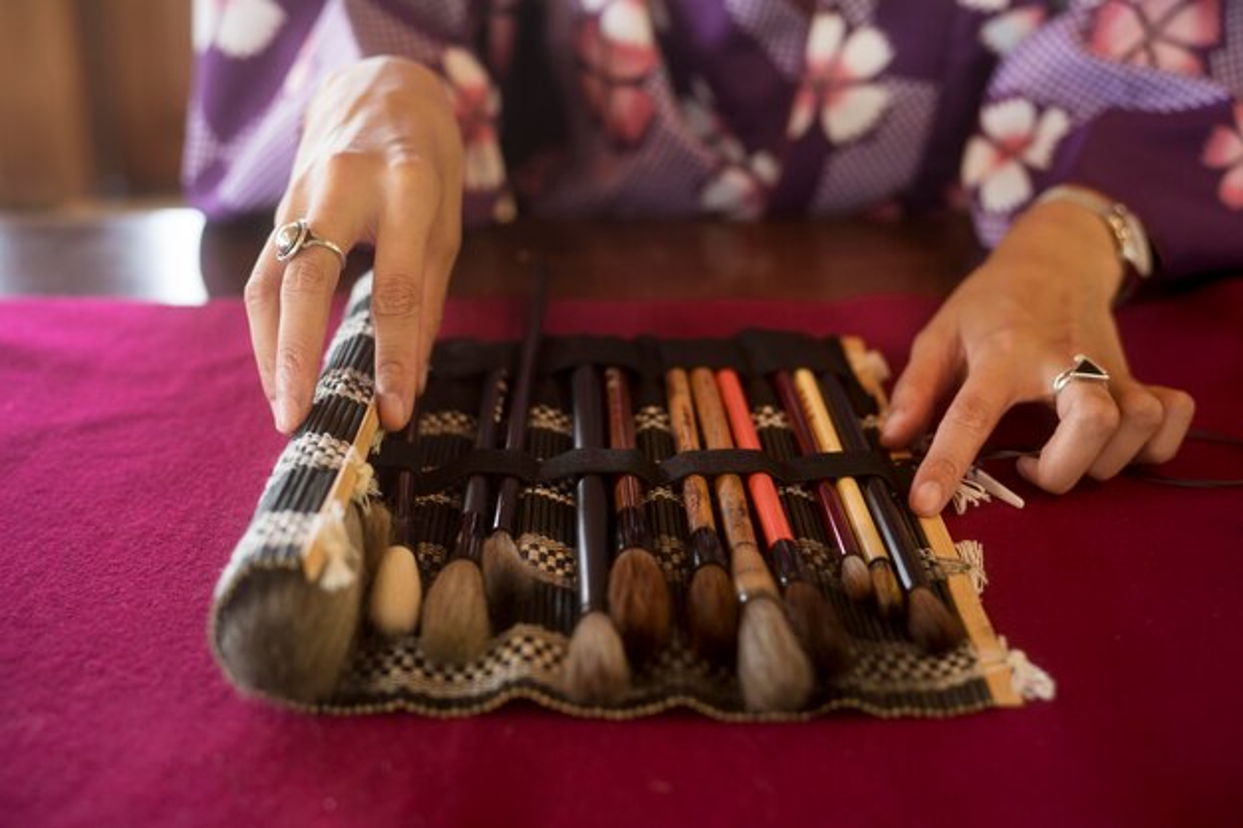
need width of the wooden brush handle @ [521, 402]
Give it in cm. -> Roughly 0.9 cm
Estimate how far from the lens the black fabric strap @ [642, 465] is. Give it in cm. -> Roughly 81.8 cm
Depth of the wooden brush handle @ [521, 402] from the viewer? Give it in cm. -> Roughly 87.7 cm
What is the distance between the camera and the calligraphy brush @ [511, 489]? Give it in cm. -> Roughly 80.5 cm
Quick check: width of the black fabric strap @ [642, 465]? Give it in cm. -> Roughly 1.1 cm
